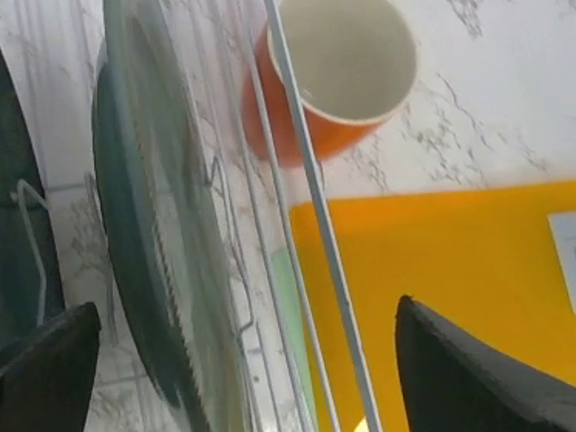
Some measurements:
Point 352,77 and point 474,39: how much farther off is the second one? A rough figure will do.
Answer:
116 mm
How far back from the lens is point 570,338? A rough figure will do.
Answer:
408 mm
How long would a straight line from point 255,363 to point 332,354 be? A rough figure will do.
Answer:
48 mm
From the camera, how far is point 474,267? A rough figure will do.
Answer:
407 mm
